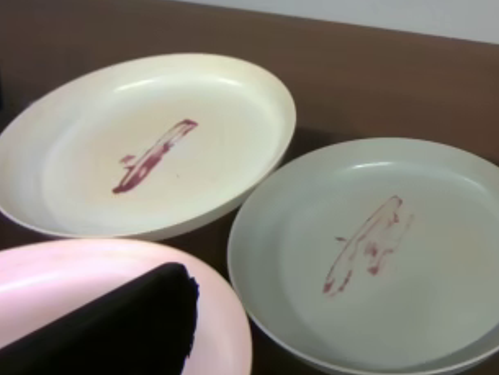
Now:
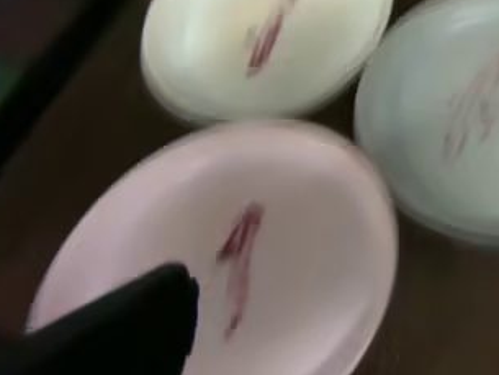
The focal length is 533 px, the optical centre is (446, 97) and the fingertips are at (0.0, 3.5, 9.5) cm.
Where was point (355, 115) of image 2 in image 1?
[229, 245]
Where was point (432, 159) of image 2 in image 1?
[311, 293]
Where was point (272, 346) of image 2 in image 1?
out of view
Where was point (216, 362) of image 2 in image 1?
out of view
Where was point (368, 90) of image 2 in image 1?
[247, 222]
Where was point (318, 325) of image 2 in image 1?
out of view
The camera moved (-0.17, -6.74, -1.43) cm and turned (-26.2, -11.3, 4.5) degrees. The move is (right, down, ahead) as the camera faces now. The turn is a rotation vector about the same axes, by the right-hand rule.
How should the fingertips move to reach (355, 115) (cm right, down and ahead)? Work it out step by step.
Same point in image 1: (229, 245)
Lens distortion: small
Without the rotation = (229, 245) rotated by (26.2, 11.3, -4.5) degrees = (351, 6)
Shift in y = 6 − 115 = -109 px
Pixels from centre = 6 − 97 = -91 px
Depth = (focal length × move down − pixels from centre × move ahead) ÷ shift = (533 × (-6.74) − (-91) × (-1.43)) ÷ (-109) = (-3592.42 − 130.13) ÷ (-109) = -3722.55 ÷ (-109) = 34.2 cm
Right of the camera = (x − centre x) × depth ÷ focal length = (355 − 446) × 34.2 ÷ 533 = -5.8 cm
Down from the camera = (y − centre y) × depth ÷ focal length = (115 − 97) × 34.2 ÷ 533 = 1.2 cm
Offset = (right, down, depth) − fingertips = (-5.8, 1.2, 34.2) − (0.0, 3.5, 9.5) = (-5.8, -2.3, 24.7) cm
Between the fingers? no
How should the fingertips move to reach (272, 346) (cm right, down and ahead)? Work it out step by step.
Same point in image 1: out of view, so can't triangulate
Depth ≈ 26.1 cm
Right of the camera = (x − centre x) × depth ÷ focal length = (272 − 446) × 26.1 ÷ 533 = -8.5 cm
Down from the camera = (y − centre y) × depth ÷ focal length = (346 − 97) × 26.1 ÷ 533 = 12.2 cm
Offset = (right, down, depth) − fingertips = (-8.5, 12.2, 26.1) − (0.0, 3.5, 9.5) = (-8.5, 8.7, 16.6) cm
Between the fingers? no
